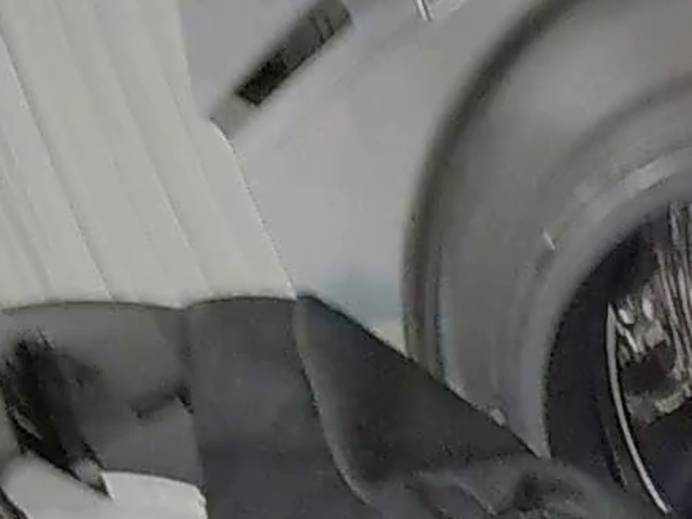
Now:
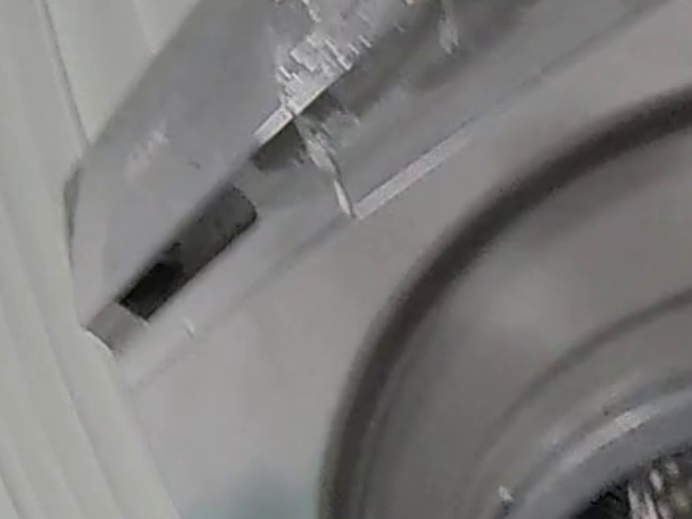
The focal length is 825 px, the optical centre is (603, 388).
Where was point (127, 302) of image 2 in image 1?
[242, 94]
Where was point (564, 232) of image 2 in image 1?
[590, 33]
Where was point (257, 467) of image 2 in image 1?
[352, 228]
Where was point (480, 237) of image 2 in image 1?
[526, 36]
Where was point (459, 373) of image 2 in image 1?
[511, 146]
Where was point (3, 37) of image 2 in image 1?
out of view
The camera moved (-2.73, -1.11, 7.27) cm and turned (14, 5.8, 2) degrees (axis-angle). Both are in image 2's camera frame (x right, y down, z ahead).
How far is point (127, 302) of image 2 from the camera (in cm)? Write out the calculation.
Same point in image 1: (242, 94)
Lens distortion: too large to triangulate
Depth by eye: about 36.6 cm
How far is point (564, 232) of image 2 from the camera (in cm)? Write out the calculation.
Same point in image 1: (590, 33)
Lens distortion: too large to triangulate
Depth by eye: about 24.1 cm
